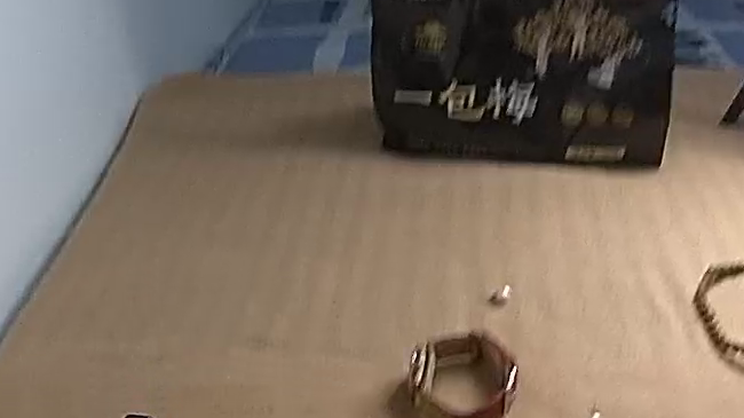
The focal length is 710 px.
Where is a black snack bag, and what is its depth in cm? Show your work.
Position in the image: (480, 64)
Edge pixels: (371, 60), (671, 78)
Apparent size = √((671 - 371)² + (78 - 60)²) = 301 px
Physical size ≈ 23.2 cm
Depth = focal length · physical size / apparent size = 710 · 23.2 / 301 = 54.7 cm
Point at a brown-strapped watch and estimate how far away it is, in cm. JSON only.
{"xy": [467, 349], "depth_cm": 39.0}
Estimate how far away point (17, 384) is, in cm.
36.8
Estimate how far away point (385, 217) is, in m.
0.507
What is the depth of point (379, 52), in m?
0.536
